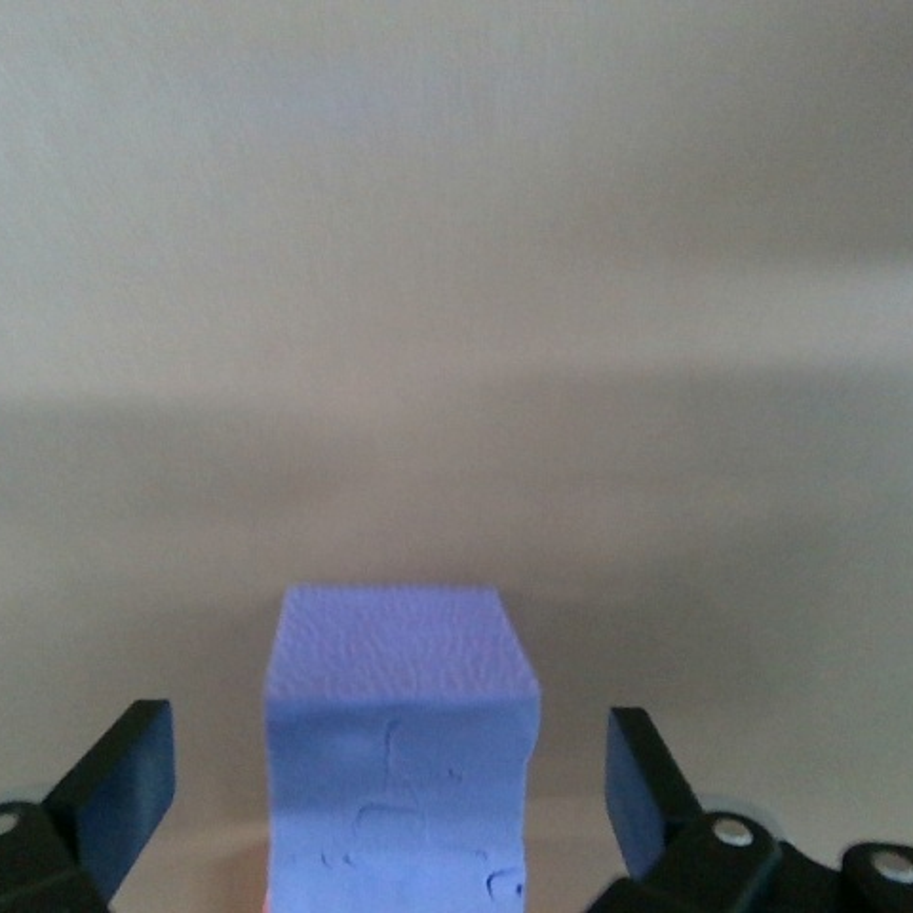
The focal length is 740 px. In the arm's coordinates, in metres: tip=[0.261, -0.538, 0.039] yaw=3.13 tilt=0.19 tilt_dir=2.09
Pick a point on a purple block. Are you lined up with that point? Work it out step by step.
Purple block: pixel (404, 695)
Spot straight below the gripper: (391, 743)
Offset right in the picture ≈ 0.003 m
Offset up in the picture ≈ 0.021 m
Picture right, in the arm's axes = (cos(yaw), sin(yaw)) = (cos(3.13), sin(3.13)) = (-1.000, 0.012)
Picture up, in the arm's axes = (-sin(yaw), cos(yaw)) = (-0.012, -1.000)
Move = offset right * picture right + offset up * picture up = 0.003 * (-1.000, 0.012) + 0.021 * (-0.012, -1.000) = (-0.003, -0.021) m
Target = tip + move = (0.261, -0.538) + (-0.003, -0.021) = (0.258, -0.559) m
Length of the move = sqrt((-0.003)^2 + (-0.021)^2) = 0.021 m
Lined up (within 0.02 m)? 0.021 >= 0.02, so no
